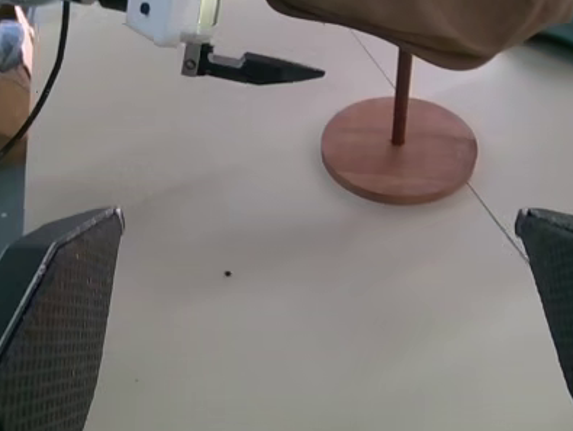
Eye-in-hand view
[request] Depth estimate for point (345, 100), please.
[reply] about 23.3 inches
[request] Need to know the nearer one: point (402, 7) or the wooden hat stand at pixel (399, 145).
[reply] point (402, 7)
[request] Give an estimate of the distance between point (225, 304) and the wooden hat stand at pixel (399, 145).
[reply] about 8.8 inches
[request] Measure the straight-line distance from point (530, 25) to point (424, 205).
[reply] about 6.5 inches
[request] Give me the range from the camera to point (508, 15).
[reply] about 14.6 inches
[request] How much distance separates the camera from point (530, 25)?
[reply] about 14.9 inches
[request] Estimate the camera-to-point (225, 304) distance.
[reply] about 16.7 inches
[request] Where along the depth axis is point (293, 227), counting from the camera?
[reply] about 18.7 inches
